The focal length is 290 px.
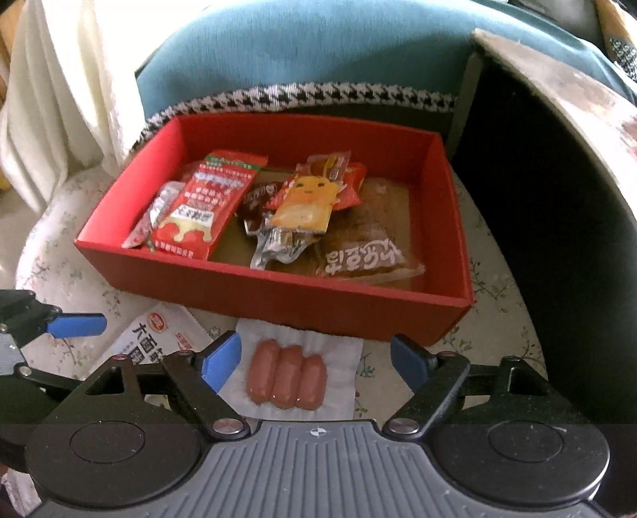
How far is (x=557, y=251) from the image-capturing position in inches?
6.55

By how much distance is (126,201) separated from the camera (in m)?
0.224

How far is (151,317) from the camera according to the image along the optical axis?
20.7 centimetres

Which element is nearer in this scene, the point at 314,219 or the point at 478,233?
the point at 314,219

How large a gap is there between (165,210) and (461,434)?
0.255 metres

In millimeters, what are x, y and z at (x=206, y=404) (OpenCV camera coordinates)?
(-26, 32, 62)

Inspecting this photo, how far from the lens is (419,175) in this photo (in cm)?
28.0

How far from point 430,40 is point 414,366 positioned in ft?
0.956

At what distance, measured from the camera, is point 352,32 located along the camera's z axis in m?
0.210

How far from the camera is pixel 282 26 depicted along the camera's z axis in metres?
0.206

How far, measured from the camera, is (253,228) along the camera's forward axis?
0.816ft

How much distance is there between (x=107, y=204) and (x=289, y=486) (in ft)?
0.828

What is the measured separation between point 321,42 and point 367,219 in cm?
17.4

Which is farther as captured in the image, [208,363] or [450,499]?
[208,363]

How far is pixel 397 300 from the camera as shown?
150mm

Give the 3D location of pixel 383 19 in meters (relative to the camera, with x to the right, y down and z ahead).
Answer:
(0.065, -0.237, 0.203)

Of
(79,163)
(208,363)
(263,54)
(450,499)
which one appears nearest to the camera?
(450,499)

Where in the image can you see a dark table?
(557, 100)
